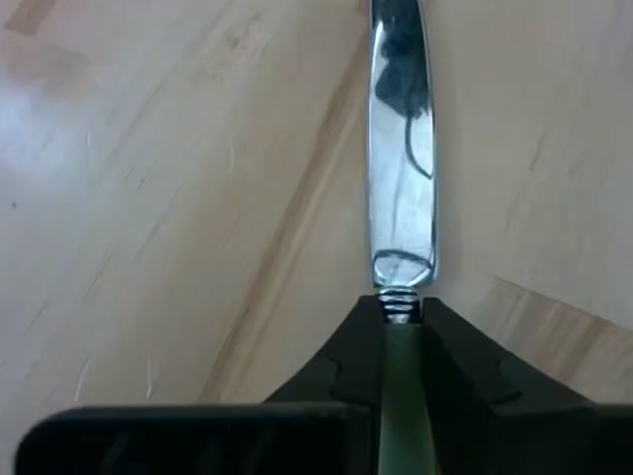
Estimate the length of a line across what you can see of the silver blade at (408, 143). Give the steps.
Actual span ≈ 1.7 cm
Opposite edges: (368, 143), (434, 143)
Span in the image = 434 - 368 = 66 px
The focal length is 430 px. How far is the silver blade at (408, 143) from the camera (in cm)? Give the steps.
Depth = focal length * actual span / span in the image = 430 * 1.7 / 66 = 11.1 cm
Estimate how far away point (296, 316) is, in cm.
10.6
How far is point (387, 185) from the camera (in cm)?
10.7
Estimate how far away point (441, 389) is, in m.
0.083
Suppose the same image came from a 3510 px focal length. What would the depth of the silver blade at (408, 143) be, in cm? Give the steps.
Depth = focal length * actual span / span in the image = 3510 * 1.7 / 66 = 90.4 cm
